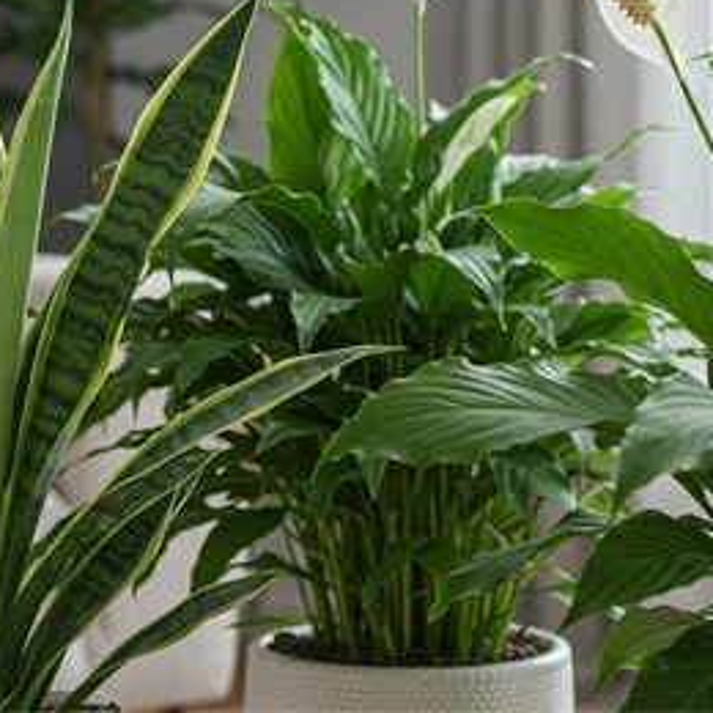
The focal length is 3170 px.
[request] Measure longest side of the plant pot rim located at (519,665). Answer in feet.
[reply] 0.7 feet
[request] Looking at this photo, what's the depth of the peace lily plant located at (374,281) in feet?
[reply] 6.6 feet
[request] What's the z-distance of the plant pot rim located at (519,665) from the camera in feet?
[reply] 6.5 feet
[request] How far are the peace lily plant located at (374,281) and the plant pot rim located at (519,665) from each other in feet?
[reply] 0.8 feet
